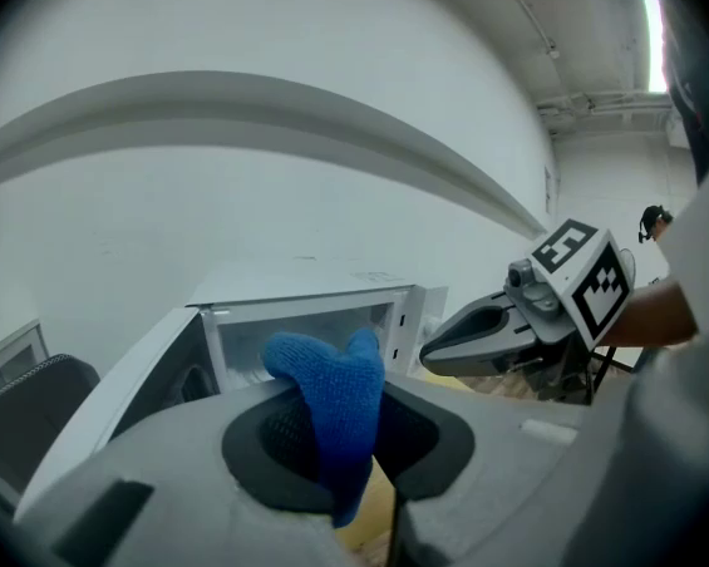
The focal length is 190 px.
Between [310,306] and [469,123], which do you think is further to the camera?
[469,123]

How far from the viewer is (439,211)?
2.924 ft

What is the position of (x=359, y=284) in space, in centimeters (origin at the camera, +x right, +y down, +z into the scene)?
(0.8, 0.1, 31.8)

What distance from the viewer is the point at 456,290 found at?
3.623 ft

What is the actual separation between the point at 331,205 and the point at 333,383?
2.139ft

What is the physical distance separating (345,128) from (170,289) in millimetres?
819

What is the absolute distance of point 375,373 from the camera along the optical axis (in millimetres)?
75

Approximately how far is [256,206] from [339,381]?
2.000 ft

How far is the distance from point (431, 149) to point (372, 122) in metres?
0.301

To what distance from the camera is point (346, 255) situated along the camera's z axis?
0.706m

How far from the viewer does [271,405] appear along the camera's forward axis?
0.063 m

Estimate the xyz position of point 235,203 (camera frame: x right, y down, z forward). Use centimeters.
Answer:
(-36.0, -24.3, 48.8)

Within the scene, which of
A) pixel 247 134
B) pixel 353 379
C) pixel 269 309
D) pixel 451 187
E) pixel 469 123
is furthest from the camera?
pixel 451 187

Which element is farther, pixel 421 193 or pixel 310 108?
pixel 421 193

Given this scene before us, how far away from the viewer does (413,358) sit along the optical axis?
371 mm

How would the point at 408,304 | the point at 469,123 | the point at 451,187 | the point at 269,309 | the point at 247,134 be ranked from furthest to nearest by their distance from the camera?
1. the point at 451,187
2. the point at 469,123
3. the point at 247,134
4. the point at 408,304
5. the point at 269,309

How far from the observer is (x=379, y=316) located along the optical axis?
384 mm

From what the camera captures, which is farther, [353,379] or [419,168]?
[419,168]

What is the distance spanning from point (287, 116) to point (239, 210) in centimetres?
36.2

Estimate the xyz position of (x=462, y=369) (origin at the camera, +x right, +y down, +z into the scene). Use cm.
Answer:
(9.6, 7.6, 14.9)

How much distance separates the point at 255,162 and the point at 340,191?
303mm

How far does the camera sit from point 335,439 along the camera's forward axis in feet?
0.241

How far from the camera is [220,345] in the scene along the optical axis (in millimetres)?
198
